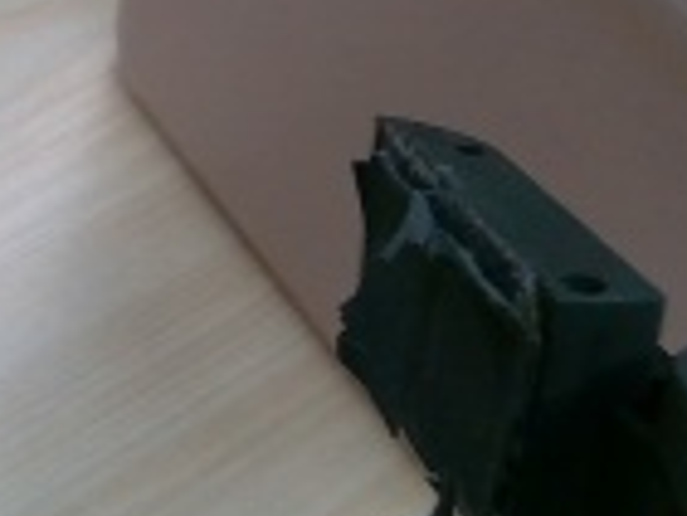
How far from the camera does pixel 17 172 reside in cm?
23.3

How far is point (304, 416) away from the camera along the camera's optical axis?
0.225m

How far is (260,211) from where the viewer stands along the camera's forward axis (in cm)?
22.4

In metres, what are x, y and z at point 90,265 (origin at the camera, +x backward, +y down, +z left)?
(-0.227, 0.002, 0.055)

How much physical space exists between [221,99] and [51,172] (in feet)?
0.158

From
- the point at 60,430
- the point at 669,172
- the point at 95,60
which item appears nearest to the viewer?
the point at 669,172

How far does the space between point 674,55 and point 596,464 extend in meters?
0.062

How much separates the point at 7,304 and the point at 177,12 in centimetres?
7.1

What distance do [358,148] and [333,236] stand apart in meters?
0.025

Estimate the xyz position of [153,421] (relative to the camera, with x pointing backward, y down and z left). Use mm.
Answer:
(-215, 33, 38)

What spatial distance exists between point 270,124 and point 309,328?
5.1 cm

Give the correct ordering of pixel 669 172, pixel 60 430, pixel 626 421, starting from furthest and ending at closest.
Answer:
pixel 60 430 > pixel 669 172 > pixel 626 421

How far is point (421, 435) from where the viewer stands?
0.099m

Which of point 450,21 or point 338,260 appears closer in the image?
point 450,21

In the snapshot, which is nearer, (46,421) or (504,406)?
(504,406)

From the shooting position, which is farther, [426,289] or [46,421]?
[46,421]

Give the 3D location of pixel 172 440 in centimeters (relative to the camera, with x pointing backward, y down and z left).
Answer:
(-21.4, 3.6, 3.4)

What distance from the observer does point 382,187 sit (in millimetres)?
105

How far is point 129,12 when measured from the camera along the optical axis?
0.744 ft

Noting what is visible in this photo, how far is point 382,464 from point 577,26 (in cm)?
11.2

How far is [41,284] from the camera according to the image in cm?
22.2

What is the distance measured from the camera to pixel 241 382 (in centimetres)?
22.4

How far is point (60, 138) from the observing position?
24.1 cm
